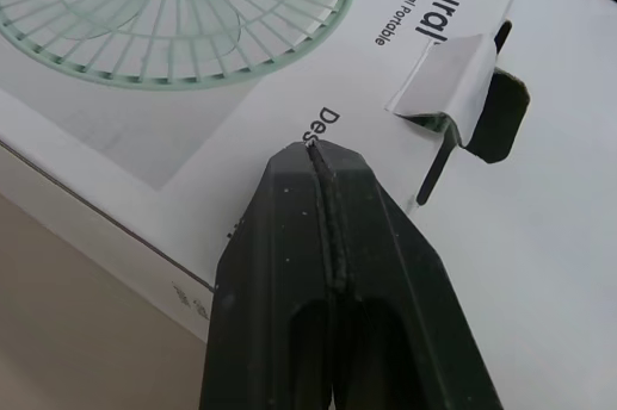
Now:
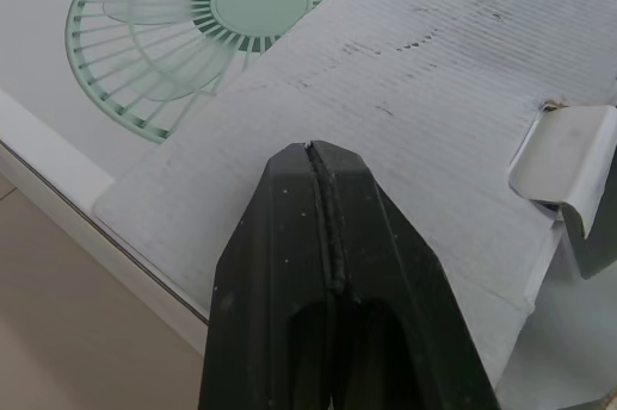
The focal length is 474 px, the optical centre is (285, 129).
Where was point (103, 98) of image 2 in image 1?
[19, 38]
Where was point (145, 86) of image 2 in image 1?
[61, 26]
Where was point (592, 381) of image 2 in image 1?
hidden
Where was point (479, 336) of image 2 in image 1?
hidden
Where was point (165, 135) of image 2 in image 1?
[82, 69]
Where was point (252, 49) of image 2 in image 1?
out of view
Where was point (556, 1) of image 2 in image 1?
out of view
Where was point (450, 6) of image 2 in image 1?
out of view
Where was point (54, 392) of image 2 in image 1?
out of view
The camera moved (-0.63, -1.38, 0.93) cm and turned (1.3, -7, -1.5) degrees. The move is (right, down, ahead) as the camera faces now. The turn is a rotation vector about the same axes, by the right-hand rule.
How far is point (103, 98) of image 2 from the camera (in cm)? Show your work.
Match in image 1: (19, 38)
Lens distortion: small
With the camera's turn undone = (19, 38) rotated by (-1.3, 7, 1.5) degrees = (94, 48)
Disparity in y = 48 - 98 = -50 px
Pixels from centre = 48 - 129 = -81 px
Depth = (focal length * move down - pixels from centre * move ahead) / disparity = (474 * (-1.38) - (-81) * 0.93) / (-50) = (-654.12 - (-75.33)) / (-50) = -578.79 / (-50) = 11.6 cm
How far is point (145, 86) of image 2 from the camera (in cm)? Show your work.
Match in image 1: (61, 26)
Lens distortion: small
With the camera's turn undone = (61, 26) rotated by (-1.3, 7, 1.5) degrees = (132, 37)
Disparity in y = 37 - 86 = -49 px
Pixels from centre = 37 - 129 = -92 px
Depth = (focal length * move down - pixels from centre * move ahead) / disparity = (474 * (-1.38) - (-92) * 0.93) / (-49) = (-654.12 - (-85.56)) / (-49) = -568.56 / (-49) = 11.6 cm
